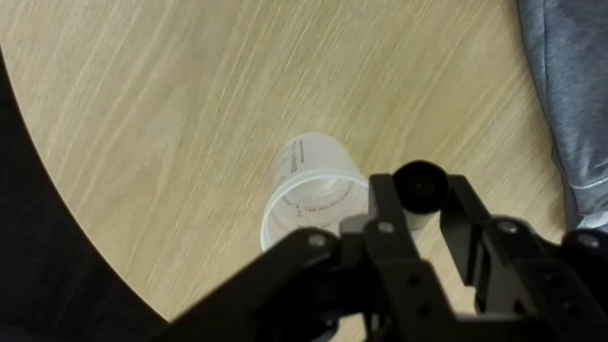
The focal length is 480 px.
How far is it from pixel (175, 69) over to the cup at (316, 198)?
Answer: 15.8 centimeters
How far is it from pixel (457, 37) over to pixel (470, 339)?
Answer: 35.6 centimeters
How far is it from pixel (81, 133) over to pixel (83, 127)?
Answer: 0.6 centimeters
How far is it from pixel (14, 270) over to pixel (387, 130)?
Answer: 128.4 centimeters
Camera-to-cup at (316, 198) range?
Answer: 41.6 centimeters
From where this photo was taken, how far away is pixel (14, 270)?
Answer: 134.5 centimeters
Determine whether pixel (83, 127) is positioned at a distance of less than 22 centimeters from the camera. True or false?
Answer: False
